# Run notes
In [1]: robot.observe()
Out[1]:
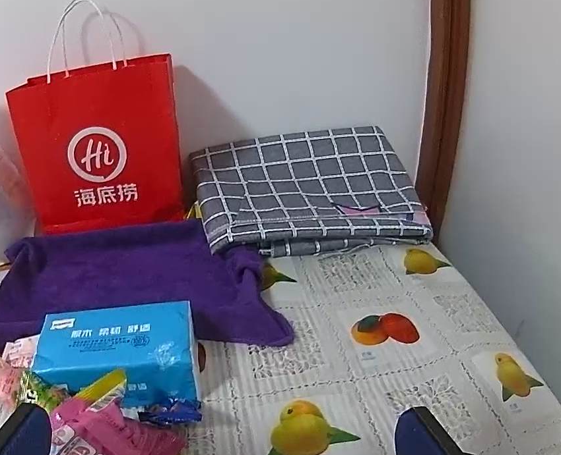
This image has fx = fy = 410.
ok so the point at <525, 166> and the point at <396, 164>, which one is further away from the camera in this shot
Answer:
The point at <396, 164>.
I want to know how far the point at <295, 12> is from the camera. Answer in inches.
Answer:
Approx. 23.7 in.
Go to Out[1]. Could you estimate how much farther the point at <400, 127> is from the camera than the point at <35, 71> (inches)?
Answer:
Approx. 8.3 in.
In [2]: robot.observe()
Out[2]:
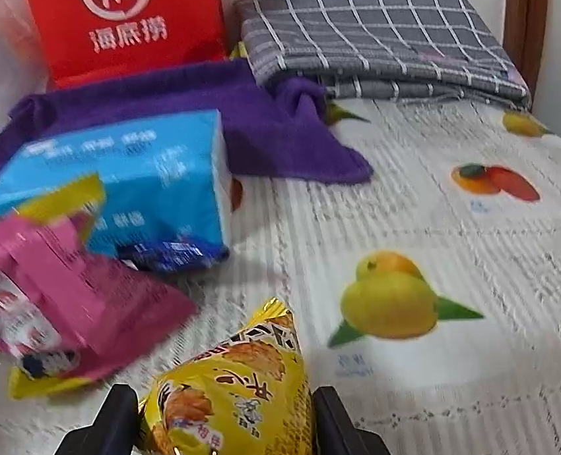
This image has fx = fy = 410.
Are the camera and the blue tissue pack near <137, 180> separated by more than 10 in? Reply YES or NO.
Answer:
NO.
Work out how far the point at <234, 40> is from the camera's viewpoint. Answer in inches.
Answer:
Approx. 19.8 in.
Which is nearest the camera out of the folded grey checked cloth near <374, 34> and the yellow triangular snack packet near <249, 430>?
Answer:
The yellow triangular snack packet.
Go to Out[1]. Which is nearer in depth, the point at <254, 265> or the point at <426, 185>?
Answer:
The point at <254, 265>.
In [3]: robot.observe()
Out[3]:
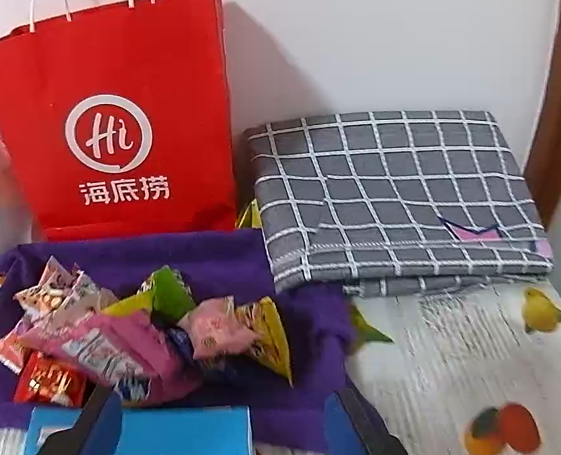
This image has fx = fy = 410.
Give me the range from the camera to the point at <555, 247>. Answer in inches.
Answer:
Approx. 21.9 in.
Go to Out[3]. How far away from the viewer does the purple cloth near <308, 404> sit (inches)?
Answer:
Approx. 11.1 in.
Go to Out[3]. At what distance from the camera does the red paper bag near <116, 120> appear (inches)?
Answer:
Approx. 13.4 in.
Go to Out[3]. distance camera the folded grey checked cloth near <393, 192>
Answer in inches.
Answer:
Approx. 17.5 in.
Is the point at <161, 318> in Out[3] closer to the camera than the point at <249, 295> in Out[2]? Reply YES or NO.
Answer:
NO.
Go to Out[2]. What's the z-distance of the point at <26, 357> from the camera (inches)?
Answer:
Approx. 5.5 in.
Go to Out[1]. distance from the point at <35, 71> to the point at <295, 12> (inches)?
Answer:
Approx. 16.9 in.
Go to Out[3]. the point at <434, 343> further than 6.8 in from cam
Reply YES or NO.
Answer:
YES.
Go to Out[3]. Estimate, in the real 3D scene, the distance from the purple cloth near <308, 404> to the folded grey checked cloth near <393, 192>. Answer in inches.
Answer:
Approx. 10.2 in.
